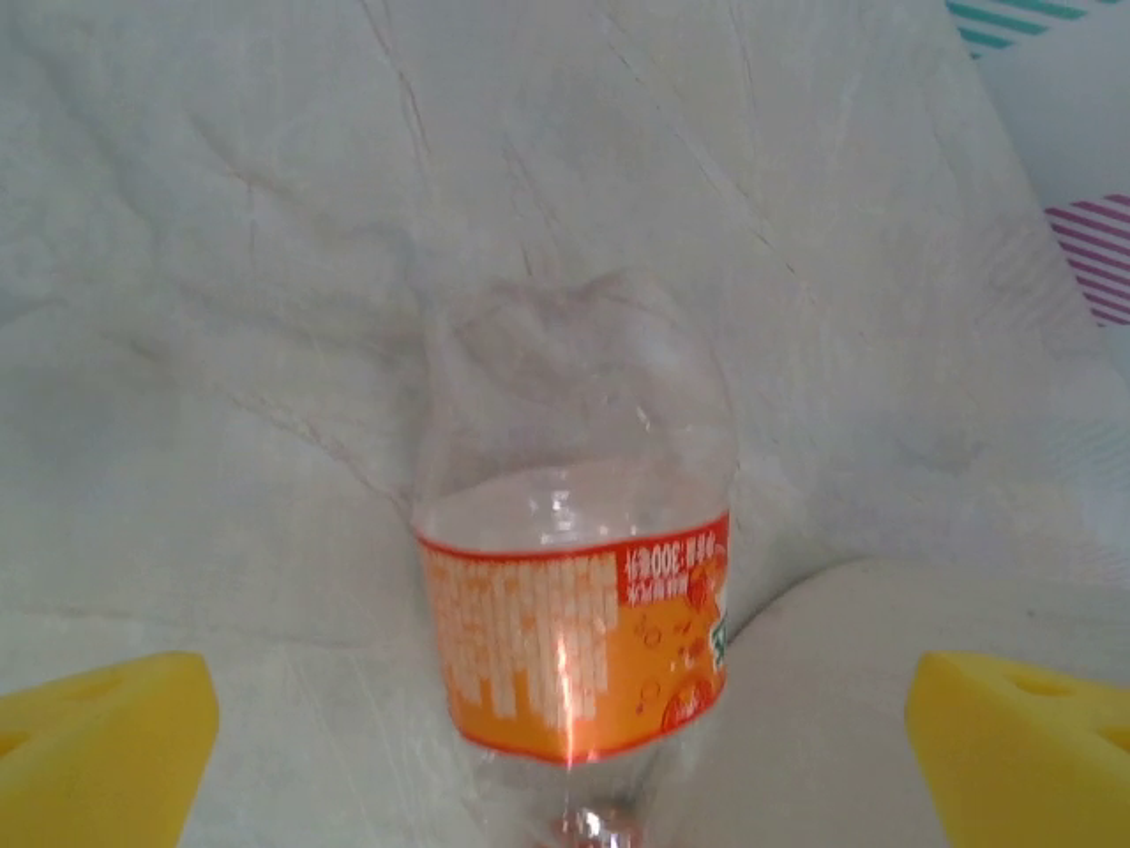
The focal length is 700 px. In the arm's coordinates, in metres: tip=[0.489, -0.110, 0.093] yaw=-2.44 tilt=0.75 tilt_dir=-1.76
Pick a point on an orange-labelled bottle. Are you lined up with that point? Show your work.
Orange-labelled bottle: at (572, 645)
Where the gripper would land if lowered vertically: (369, 590)
Gap right in the picture ≈ 0.019 m
Gap up in the picture ≈ -0.003 m
Picture right, in the arm's axes = (cos(yaw), sin(yaw)) = (cos(-2.44), sin(-2.44)) = (-0.764, -0.645)
Picture up, in the arm's axes = (-sin(yaw), cos(yaw)) = (0.645, -0.764)
Move = gap right * picture right + gap up * picture up = 0.019 * (-0.764, -0.645) + (-0.003) * (0.645, -0.764) = (-0.016, -0.010) m
Goal = tip + move = (0.489, -0.110) + (-0.016, -0.010) = (0.473, -0.120) m
Distance to move = sqrt((-0.016)^2 + (-0.010)^2) = 0.019 m
Lined up (within 0.02 m)? 0.019 < 0.02, so yes
